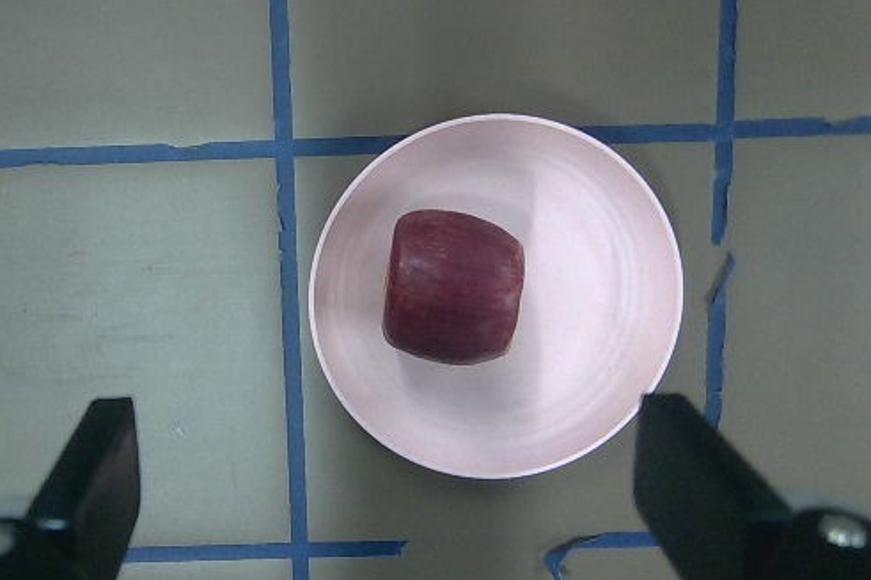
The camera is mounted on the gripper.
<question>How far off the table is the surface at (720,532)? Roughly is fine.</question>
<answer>around 35 centimetres</answer>
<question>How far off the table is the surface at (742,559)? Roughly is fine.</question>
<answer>around 36 centimetres</answer>
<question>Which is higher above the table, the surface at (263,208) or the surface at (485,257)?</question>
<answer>the surface at (485,257)</answer>
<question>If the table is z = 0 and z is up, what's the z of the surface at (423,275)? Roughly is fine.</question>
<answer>around 8 centimetres</answer>
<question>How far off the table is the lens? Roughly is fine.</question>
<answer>around 46 centimetres</answer>
